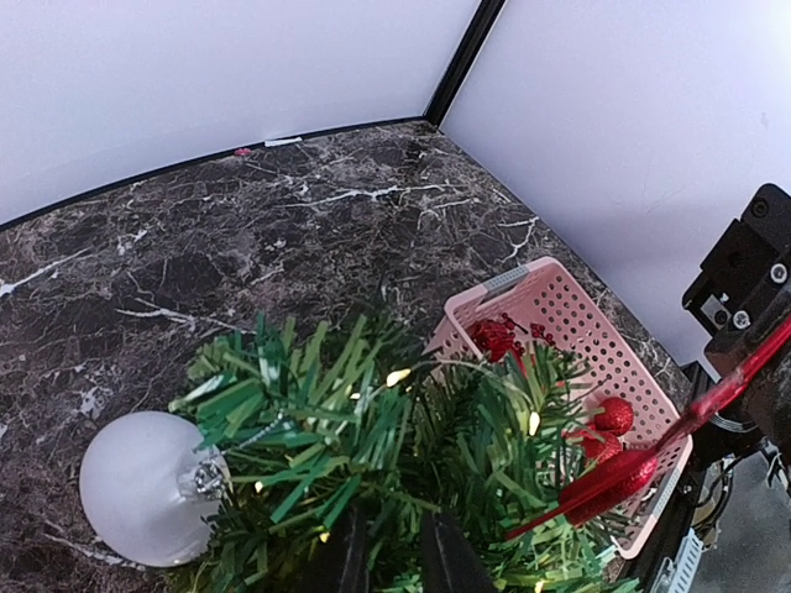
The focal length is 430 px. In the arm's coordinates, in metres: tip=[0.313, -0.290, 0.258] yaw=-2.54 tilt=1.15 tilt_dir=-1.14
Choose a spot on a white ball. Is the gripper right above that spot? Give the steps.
White ball: at (136, 505)
Spot straight below the gripper: (277, 568)
Offset right in the picture ≈ -0.063 m
Offset up in the picture ≈ -0.003 m
Picture right, in the arm's axes = (cos(yaw), sin(yaw)) = (cos(-2.54), sin(-2.54)) = (-0.824, -0.566)
Picture up, in the arm's axes = (-sin(yaw), cos(yaw)) = (0.566, -0.824)
Move = offset right · picture right + offset up · picture up = -0.063 · (-0.824, -0.566) + (-0.003) · (0.566, -0.824) = (0.050, 0.038) m
Target = tip + move = (0.313, -0.290) + (0.050, 0.038) = (0.363, -0.252) m
Length of the move = √(0.050² + 0.038²) = 0.063 m
Lined up (within 0.02 m)? 0.063 ≥ 0.02, so no
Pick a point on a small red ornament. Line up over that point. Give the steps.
Small red ornament: at (616, 420)
Spot straight below the gripper: (277, 568)
Offset right in the picture ≈ 0.353 m
Offset up in the picture ≈ 0.148 m
Picture right, in the arm's axes = (cos(yaw), sin(yaw)) = (cos(-2.54), sin(-2.54)) = (-0.824, -0.566)
Picture up, in the arm's axes = (-sin(yaw), cos(yaw)) = (0.566, -0.824)
Move = offset right · picture right + offset up · picture up = 0.353 · (-0.824, -0.566) + 0.148 · (0.566, -0.824) = (-0.207, -0.322) m
Target = tip + move = (0.313, -0.290) + (-0.207, -0.322) = (0.106, -0.612) m
Length of the move = √((-0.207)² + (-0.322)²) = 0.383 m
Lined up already (within 0.02 m)? 0.383 ≥ 0.02, so no
